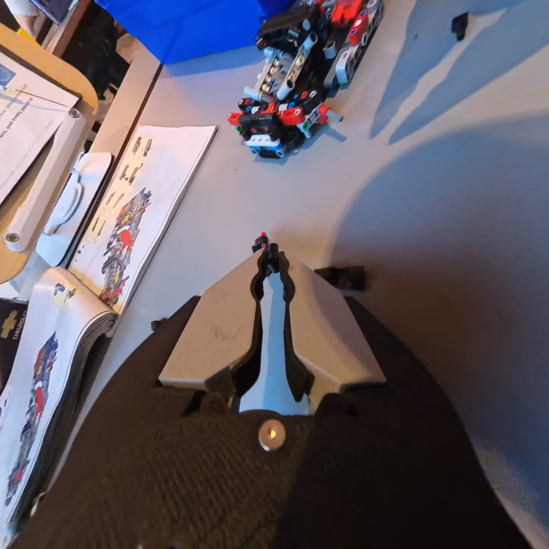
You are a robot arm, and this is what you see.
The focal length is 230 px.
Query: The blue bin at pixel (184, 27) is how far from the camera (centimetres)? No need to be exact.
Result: The blue bin at pixel (184, 27) sits about 31 centimetres away.
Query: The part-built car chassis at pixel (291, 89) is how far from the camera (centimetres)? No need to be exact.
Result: The part-built car chassis at pixel (291, 89) sits about 17 centimetres away.
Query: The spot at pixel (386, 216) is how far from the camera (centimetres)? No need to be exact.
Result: The spot at pixel (386, 216) sits about 15 centimetres away.
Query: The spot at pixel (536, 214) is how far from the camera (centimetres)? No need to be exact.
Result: The spot at pixel (536, 214) sits about 11 centimetres away.
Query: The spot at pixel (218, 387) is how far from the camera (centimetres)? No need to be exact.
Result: The spot at pixel (218, 387) sits about 6 centimetres away.
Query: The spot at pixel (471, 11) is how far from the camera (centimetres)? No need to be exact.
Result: The spot at pixel (471, 11) sits about 16 centimetres away.
